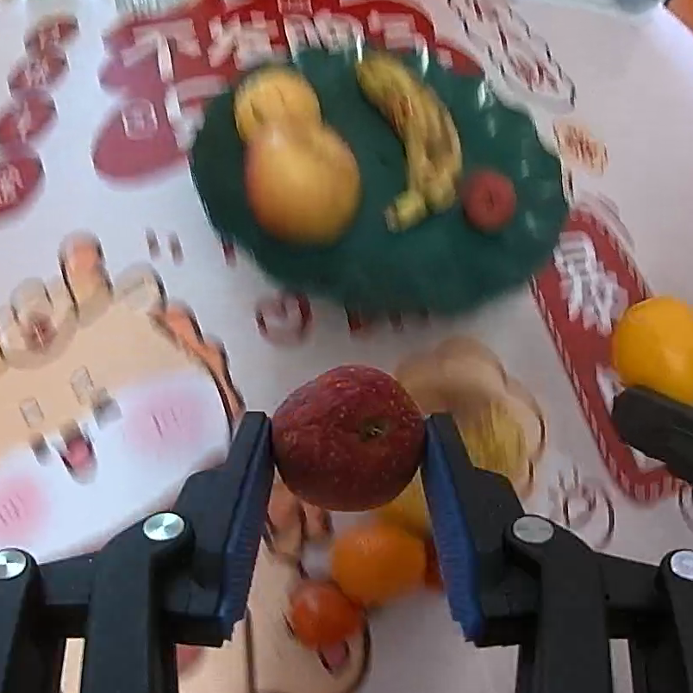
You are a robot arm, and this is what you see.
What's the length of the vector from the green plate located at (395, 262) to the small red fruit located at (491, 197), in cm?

Around 7.1 cm.

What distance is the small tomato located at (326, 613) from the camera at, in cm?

Around 18.5 cm.

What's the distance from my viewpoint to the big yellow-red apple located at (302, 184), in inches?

Around 10.1 in.

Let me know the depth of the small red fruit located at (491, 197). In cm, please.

Around 30.3 cm.

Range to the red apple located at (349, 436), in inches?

Around 4.1 in.

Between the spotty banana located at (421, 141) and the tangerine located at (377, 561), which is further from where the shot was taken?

The spotty banana.

